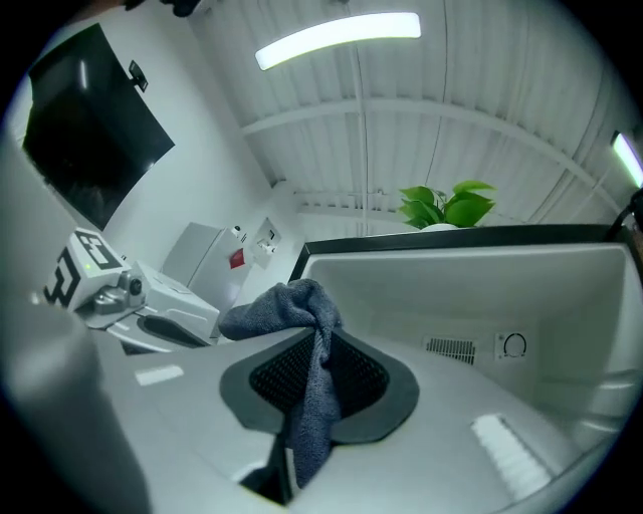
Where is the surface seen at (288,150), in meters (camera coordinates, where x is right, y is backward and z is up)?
(-0.480, -1.841, 1.444)

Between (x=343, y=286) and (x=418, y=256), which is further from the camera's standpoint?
(x=343, y=286)

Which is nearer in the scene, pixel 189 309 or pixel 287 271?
pixel 189 309

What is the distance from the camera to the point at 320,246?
7.69 inches

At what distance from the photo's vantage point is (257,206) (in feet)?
6.57

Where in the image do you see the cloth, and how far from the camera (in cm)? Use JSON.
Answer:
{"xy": [310, 372], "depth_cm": 9.4}

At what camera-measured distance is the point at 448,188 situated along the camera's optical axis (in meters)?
1.51

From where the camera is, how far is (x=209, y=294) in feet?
3.33

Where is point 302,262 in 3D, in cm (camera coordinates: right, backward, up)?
(-2.7, -20.1, -1.1)

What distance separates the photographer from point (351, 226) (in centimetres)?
286.4

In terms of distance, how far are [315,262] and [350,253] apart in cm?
4.8

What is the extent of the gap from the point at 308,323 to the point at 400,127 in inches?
74.68

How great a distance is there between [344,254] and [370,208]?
2.40m

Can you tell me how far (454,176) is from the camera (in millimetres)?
1350

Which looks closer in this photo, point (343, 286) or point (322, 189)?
point (343, 286)

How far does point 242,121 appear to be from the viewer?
4.693 ft

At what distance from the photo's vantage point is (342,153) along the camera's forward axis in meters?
1.69

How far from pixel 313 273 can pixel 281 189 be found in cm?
243.9
